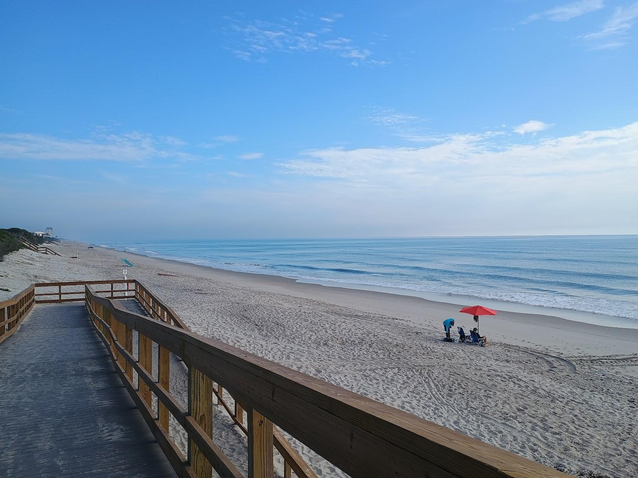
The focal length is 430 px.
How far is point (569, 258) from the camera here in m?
64.4

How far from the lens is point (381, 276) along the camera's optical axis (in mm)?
42875

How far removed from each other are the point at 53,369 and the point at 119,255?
2880 inches

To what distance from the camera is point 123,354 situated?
16.5 ft

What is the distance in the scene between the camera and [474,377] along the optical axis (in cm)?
1089

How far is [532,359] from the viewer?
13234 mm

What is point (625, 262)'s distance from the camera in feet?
182

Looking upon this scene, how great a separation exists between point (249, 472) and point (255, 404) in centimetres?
31

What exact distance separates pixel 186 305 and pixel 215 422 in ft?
46.4

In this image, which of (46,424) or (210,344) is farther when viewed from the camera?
(46,424)

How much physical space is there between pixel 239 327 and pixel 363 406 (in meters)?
14.6

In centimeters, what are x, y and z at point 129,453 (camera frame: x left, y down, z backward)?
(149, 169, -340)

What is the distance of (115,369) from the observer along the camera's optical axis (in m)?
6.05

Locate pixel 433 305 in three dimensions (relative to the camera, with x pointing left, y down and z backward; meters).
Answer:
(-6.51, 3.77, -24.58)

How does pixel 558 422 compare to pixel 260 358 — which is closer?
pixel 260 358

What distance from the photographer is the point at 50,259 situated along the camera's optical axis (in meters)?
38.3

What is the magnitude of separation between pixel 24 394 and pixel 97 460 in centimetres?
241

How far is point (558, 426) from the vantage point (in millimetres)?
8141

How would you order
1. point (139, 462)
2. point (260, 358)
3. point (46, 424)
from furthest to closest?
point (46, 424) > point (139, 462) > point (260, 358)

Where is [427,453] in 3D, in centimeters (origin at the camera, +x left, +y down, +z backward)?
(-26, 51, -102)

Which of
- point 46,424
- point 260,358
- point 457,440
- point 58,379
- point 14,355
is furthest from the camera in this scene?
point 14,355

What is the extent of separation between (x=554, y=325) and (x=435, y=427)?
21125 millimetres
